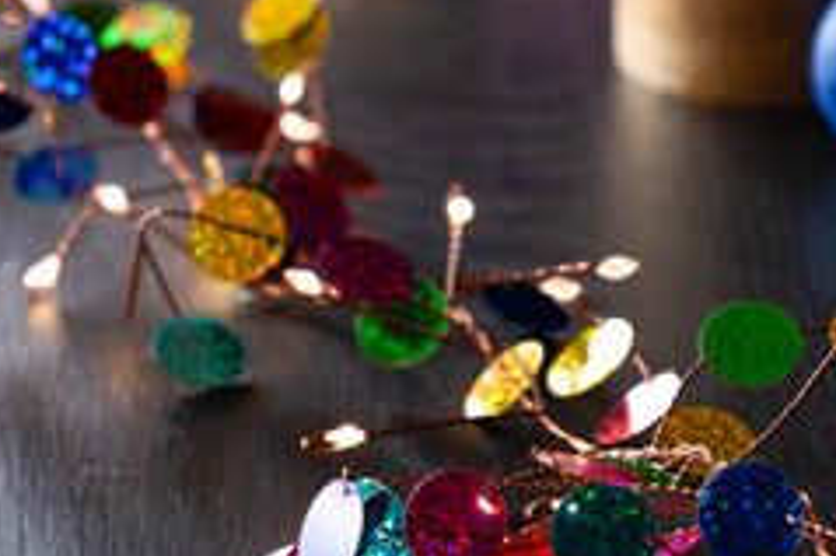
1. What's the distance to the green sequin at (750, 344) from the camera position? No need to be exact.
55 cm
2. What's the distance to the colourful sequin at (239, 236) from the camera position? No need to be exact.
59 cm
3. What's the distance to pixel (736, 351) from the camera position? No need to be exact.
55 cm
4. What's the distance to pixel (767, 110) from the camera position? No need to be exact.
68 cm
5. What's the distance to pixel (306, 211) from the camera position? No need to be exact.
60 cm
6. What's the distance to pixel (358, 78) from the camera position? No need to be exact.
70 cm
